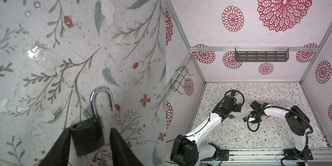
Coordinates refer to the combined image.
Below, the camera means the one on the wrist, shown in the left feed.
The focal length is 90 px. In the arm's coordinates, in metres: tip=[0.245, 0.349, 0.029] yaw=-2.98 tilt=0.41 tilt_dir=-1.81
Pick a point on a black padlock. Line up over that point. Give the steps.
Black padlock: pixel (86, 138)
Spot straight below the gripper: (89, 133)
Error right in the picture ≈ -0.004 m
Error up in the picture ≈ 0.000 m
Picture right, in the arm's axes = (cos(yaw), sin(yaw)) = (cos(-2.98), sin(-2.98)) = (-0.987, -0.161)
Picture up, in the arm's axes = (-sin(yaw), cos(yaw)) = (0.161, -0.987)
Move = error right × picture right + error up × picture up = -0.004 × (-0.987, -0.161) + 0.000 × (0.161, -0.987) = (0.004, 0.001) m
Goal = tip + move = (0.245, 0.349) + (0.004, 0.001) = (0.249, 0.350) m
Distance to move = √(0.004² + 0.001²) = 0.004 m
Lined up before the move (within 0.02 m)? 0.004 < 0.02, so yes
